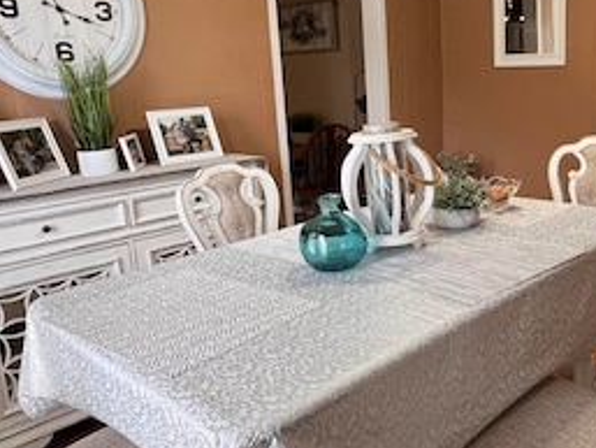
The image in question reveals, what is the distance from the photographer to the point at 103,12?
105 inches

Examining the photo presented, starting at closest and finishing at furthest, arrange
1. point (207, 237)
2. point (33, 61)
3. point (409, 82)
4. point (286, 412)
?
point (286, 412) → point (207, 237) → point (33, 61) → point (409, 82)

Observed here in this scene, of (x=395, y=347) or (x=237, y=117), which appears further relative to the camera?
(x=237, y=117)

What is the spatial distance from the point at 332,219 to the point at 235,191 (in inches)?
33.9

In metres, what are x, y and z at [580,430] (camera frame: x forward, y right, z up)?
(1.17, 0.62, -0.45)

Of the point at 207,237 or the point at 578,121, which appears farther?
the point at 578,121

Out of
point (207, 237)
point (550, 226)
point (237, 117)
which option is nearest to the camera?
point (550, 226)

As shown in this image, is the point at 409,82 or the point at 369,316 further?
the point at 409,82

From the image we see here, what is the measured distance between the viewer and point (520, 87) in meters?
3.60

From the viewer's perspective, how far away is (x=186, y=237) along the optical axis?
255 cm

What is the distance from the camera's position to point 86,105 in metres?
2.49

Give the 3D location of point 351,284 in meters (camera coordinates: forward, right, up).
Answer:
(1.37, 0.14, -0.14)

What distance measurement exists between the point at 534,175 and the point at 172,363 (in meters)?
3.20

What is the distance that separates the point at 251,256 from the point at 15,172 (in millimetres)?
1170

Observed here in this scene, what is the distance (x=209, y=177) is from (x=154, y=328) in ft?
3.33

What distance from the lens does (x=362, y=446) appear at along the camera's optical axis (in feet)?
3.23

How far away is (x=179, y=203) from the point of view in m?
2.04

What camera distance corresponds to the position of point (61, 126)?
104 inches

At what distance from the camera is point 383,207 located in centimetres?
155

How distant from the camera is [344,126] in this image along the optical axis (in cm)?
527

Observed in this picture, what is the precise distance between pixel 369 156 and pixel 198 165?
4.20ft

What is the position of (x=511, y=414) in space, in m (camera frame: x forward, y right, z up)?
(1.27, 0.50, -0.44)

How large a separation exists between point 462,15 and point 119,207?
2.75 metres
